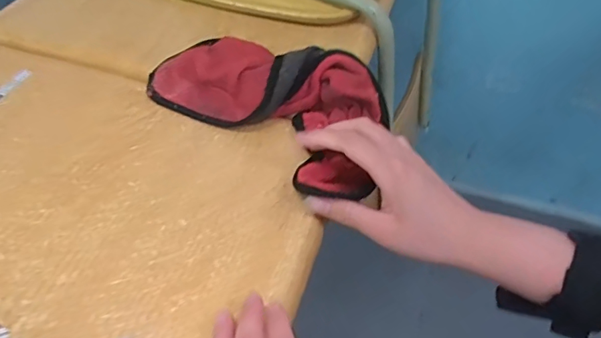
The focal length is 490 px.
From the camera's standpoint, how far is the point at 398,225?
0.34m

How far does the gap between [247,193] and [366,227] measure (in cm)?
9.8

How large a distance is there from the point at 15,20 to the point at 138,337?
16.07 inches

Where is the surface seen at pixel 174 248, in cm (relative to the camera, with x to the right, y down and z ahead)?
(-8.9, 5.6, 34.4)

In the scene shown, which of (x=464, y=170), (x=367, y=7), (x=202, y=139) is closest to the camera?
(x=202, y=139)

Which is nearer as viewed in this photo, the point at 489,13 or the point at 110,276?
the point at 110,276

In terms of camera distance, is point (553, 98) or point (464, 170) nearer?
point (553, 98)

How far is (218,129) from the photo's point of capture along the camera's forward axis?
0.43m

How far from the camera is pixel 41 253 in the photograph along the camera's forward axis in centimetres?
33.8

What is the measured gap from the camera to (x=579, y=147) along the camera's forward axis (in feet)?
3.56

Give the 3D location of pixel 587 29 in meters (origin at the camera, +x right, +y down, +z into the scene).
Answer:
(0.538, -0.261, 0.912)

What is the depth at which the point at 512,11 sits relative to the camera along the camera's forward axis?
942 millimetres

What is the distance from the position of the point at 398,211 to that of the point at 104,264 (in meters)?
0.20

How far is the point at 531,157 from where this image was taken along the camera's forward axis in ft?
3.76

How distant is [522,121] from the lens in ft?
3.61

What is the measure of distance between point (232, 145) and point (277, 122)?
0.167 ft

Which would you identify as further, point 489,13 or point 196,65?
point 489,13

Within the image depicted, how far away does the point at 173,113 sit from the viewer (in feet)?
1.45

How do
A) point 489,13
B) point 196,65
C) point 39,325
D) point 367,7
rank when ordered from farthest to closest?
point 489,13
point 367,7
point 196,65
point 39,325

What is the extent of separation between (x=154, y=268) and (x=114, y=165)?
0.351 feet

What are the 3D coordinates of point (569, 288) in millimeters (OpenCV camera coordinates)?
(170, 76, 308)

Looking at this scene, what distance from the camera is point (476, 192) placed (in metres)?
1.24

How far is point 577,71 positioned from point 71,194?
97.5 centimetres
